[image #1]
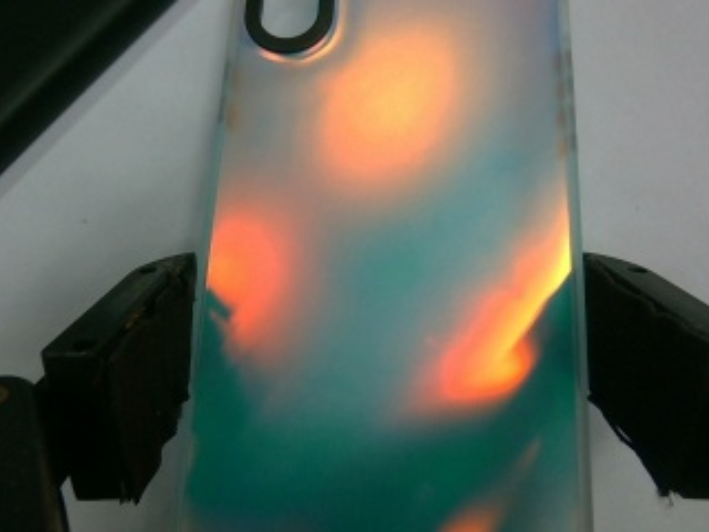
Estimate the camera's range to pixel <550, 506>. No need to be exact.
84 millimeters

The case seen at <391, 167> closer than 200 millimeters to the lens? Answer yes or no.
yes

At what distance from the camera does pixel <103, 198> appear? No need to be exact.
104 millimeters

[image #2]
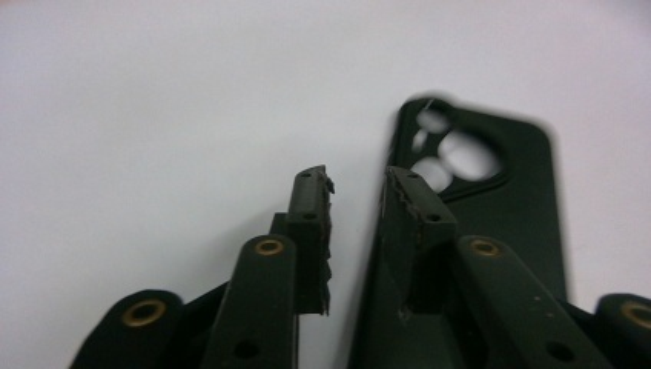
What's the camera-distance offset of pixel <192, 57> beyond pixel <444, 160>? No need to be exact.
28 millimeters

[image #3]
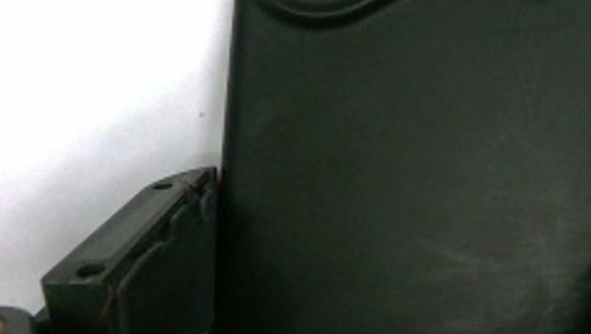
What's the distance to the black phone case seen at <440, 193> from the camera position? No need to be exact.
89 millimeters

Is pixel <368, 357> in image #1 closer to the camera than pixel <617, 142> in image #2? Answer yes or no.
yes

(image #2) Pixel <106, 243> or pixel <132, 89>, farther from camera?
pixel <132, 89>

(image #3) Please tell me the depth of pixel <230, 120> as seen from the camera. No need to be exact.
96 millimeters

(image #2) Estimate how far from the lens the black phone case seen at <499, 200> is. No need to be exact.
144 millimeters

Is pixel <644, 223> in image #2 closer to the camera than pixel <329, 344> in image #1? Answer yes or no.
no

